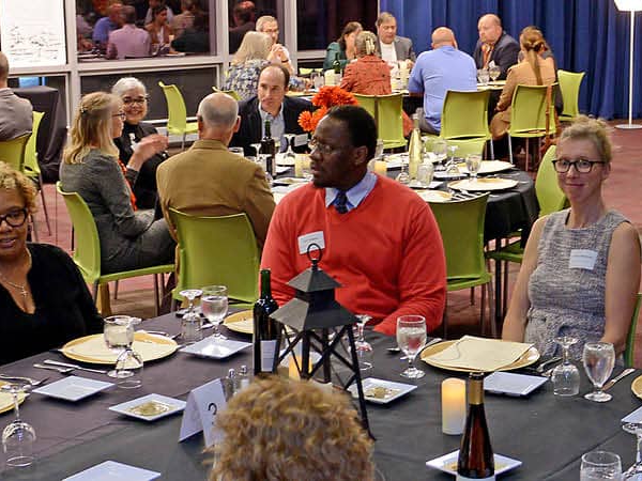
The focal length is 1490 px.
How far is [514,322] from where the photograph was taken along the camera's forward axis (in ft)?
14.2

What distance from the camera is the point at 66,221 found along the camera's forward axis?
956 centimetres

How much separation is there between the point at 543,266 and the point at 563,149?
0.34 m

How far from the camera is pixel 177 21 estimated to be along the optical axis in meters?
13.7

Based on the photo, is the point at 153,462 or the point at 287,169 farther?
the point at 287,169

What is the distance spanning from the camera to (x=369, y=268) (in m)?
4.57

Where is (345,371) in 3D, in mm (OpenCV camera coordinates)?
(58, 312, 3549)

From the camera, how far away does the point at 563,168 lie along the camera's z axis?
419 cm

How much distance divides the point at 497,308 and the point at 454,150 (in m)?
0.90

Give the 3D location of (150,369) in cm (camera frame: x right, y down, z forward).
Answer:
(-42, 32, 367)

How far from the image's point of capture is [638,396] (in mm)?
3301

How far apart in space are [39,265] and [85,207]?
1909 mm

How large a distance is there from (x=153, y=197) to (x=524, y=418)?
429cm

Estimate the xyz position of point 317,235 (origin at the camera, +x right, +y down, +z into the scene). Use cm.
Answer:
(-1, -1, 460)

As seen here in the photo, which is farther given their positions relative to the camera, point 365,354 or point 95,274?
point 95,274

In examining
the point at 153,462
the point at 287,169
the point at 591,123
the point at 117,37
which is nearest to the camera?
the point at 153,462

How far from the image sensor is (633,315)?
4.12 meters

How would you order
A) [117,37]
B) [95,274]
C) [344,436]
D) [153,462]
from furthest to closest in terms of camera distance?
[117,37]
[95,274]
[153,462]
[344,436]

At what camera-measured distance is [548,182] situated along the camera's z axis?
671 centimetres

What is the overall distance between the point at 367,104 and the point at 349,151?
552 cm

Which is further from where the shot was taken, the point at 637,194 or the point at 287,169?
the point at 637,194

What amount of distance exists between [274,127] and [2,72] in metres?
1.65

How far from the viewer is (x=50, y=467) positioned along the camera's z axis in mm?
2941
